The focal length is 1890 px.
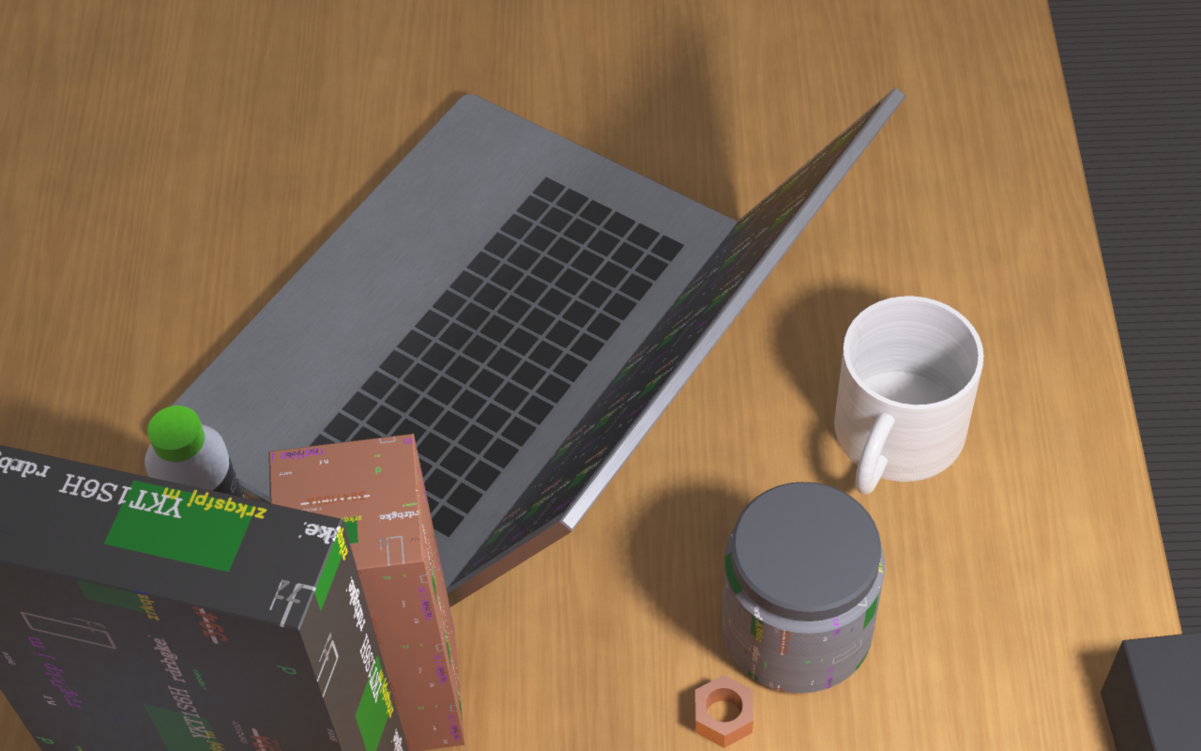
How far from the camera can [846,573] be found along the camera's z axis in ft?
3.306

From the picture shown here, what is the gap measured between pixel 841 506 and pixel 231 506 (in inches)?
14.18

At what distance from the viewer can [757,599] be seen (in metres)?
1.009

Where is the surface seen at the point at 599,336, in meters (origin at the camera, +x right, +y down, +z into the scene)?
(-0.001, -0.025, 1.210)

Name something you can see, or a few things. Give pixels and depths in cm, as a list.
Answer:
- mug (908,371): 119.5 cm
- jar (801,587): 100.4 cm

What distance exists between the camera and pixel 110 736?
95.4 cm

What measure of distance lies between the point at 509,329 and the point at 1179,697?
0.469 m

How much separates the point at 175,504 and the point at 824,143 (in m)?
0.637

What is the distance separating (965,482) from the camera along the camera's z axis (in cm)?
115.4

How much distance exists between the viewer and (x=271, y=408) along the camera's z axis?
1.187 metres

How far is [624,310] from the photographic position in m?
1.221

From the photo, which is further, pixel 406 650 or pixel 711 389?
pixel 711 389

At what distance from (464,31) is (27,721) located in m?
0.630

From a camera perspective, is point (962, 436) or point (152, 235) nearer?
point (962, 436)

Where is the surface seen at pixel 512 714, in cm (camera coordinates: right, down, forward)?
(-5.0, 19.3, 107.6)

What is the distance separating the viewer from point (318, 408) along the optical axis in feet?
3.891

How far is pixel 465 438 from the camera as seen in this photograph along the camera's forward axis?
1.168 m

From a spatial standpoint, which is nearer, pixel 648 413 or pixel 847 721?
pixel 648 413
